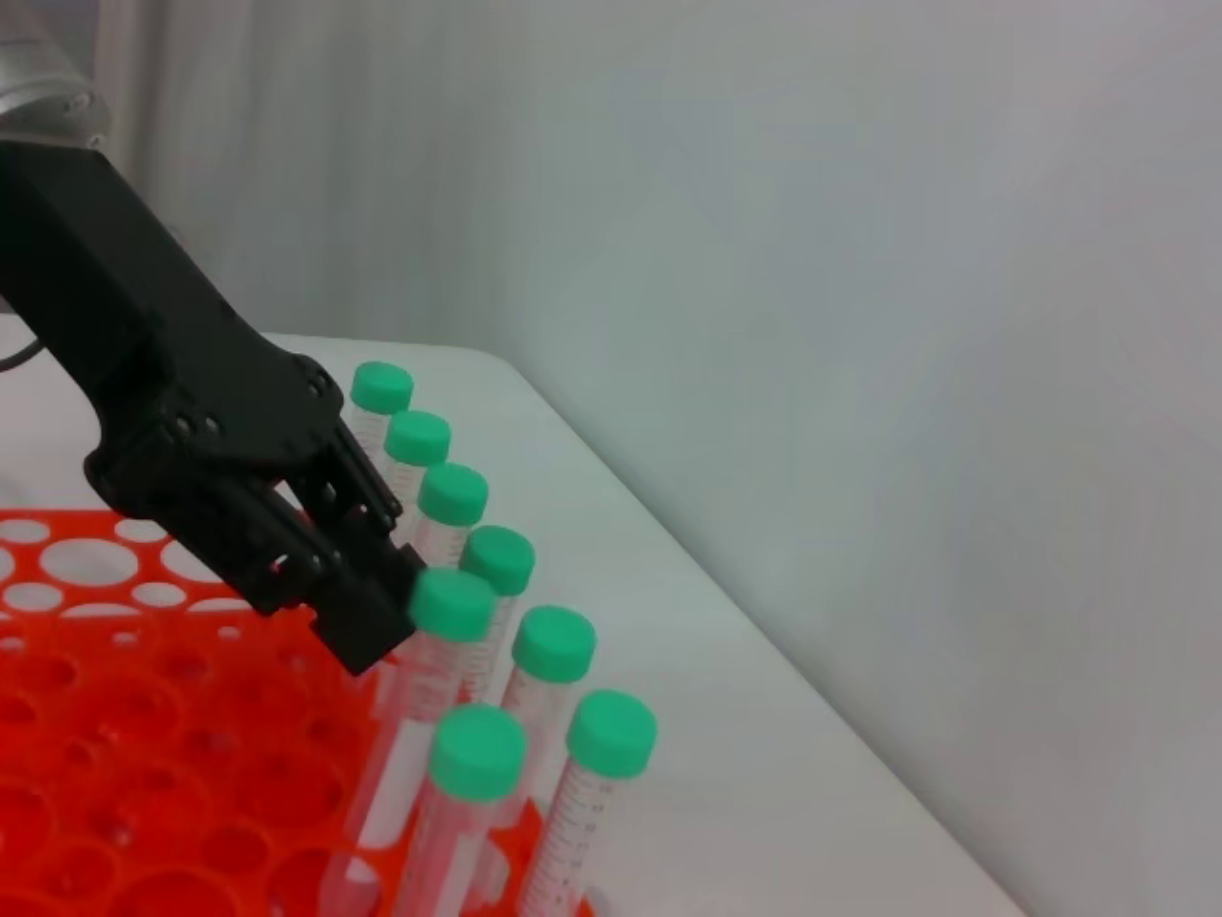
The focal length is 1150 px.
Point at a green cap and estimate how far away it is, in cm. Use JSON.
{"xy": [613, 734], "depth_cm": 26.5}
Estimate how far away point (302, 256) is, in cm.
105.5
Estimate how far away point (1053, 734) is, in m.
0.426
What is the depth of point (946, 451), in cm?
46.6
